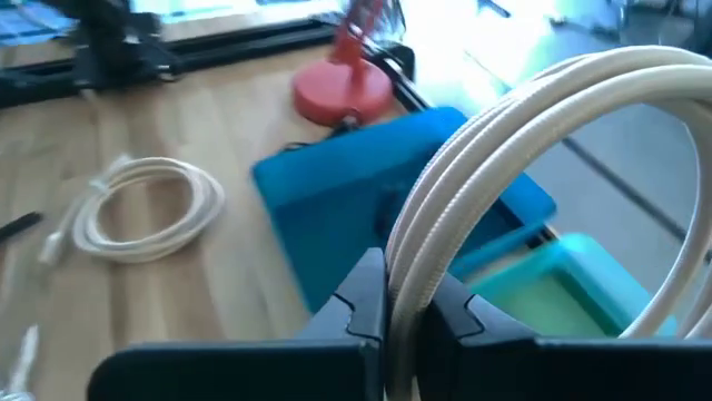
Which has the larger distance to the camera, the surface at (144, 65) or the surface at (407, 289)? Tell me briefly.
The surface at (144, 65).
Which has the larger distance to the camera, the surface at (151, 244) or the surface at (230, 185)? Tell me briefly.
The surface at (230, 185).
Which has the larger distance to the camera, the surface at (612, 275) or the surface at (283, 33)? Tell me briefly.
The surface at (283, 33).
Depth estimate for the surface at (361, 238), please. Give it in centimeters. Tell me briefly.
Looks like 38.7 cm.
